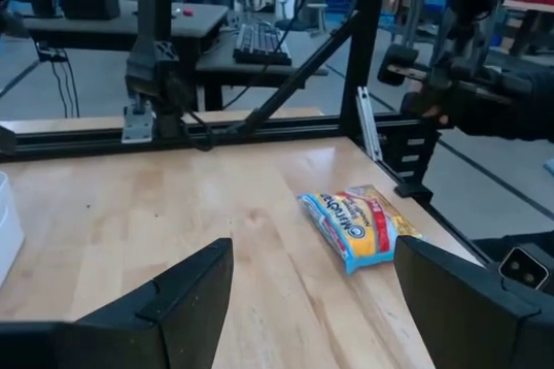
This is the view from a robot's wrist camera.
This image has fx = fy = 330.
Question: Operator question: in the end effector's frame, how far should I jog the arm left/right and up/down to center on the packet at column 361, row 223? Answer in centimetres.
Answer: right 8.6 cm, down 12.0 cm

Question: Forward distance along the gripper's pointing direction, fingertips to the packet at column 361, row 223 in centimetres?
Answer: 26.6 cm

